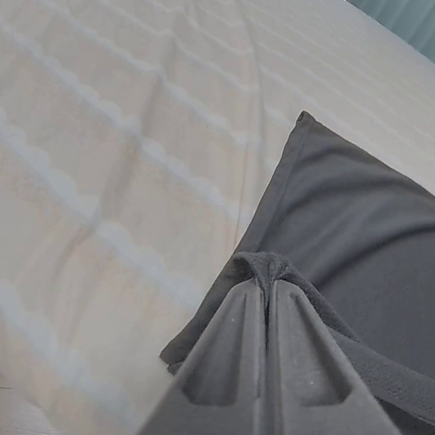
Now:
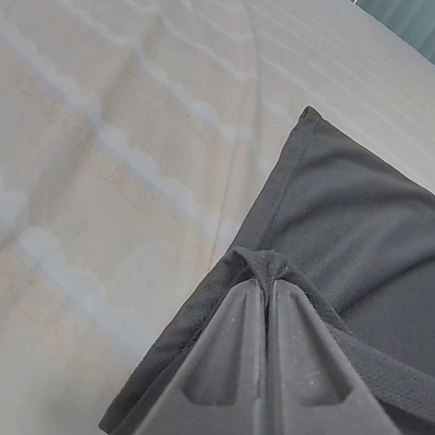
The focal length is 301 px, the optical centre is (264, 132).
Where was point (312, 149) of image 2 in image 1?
[308, 147]
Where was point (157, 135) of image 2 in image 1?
[186, 144]
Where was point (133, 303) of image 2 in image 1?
[184, 268]
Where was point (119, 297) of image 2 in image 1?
[174, 264]
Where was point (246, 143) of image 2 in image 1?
[255, 146]
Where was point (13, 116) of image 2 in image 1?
[73, 137]
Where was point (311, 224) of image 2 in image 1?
[309, 207]
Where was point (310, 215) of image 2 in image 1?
[308, 200]
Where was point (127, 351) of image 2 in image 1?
[183, 302]
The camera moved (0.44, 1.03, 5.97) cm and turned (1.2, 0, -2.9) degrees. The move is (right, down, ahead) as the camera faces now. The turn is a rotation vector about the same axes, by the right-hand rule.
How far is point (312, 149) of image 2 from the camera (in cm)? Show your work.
In image 1: (308, 147)
Lens distortion: small
Without the rotation = (308, 147) rotated by (-1.2, 0, 2.9) degrees = (307, 156)
Disparity in y = 156 - 149 = 7 px, too small to triangulate
Depth ~ 26.3 cm
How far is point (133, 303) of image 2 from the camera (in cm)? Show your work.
In image 1: (184, 268)
Lens distortion: too large to triangulate
Depth ~ 12.2 cm
